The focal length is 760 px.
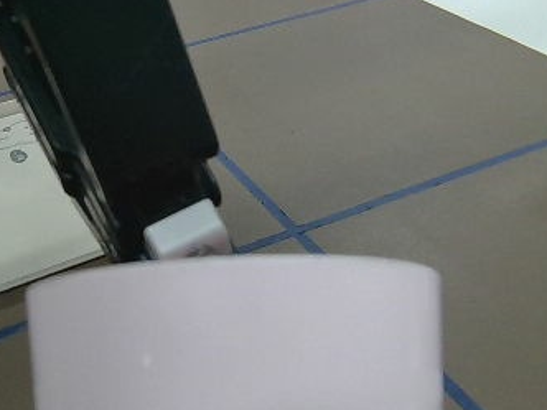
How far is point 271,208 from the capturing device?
0.666m

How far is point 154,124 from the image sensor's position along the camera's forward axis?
0.685 ft

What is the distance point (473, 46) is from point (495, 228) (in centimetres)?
35.1

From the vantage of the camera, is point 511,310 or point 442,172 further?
point 442,172

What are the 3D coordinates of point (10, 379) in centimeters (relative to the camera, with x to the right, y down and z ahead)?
(-17.9, 12.0, 50.5)

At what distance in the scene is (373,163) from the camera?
719 mm

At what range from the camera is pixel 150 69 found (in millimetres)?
203

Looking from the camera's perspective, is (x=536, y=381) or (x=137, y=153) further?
(x=536, y=381)

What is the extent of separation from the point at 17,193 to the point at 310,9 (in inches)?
20.48

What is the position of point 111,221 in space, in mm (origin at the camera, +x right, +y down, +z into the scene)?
(-48, 5, 223)

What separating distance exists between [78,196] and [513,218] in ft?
1.530

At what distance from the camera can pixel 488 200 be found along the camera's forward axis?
0.667m

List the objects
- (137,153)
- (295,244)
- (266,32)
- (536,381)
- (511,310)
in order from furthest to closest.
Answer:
1. (266,32)
2. (295,244)
3. (511,310)
4. (536,381)
5. (137,153)

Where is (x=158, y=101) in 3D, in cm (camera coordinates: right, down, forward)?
(-3.1, -2.8, 20.6)

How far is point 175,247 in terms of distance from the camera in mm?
220

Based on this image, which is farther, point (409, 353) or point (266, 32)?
point (266, 32)

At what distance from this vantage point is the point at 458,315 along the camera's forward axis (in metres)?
0.554

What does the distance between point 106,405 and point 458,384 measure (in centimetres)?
40.8

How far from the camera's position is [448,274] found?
59.1cm

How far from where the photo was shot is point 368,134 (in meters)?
0.764

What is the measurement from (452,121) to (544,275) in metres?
0.236

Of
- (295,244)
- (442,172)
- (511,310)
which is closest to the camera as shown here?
(511,310)

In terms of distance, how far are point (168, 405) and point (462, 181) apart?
59.7 cm
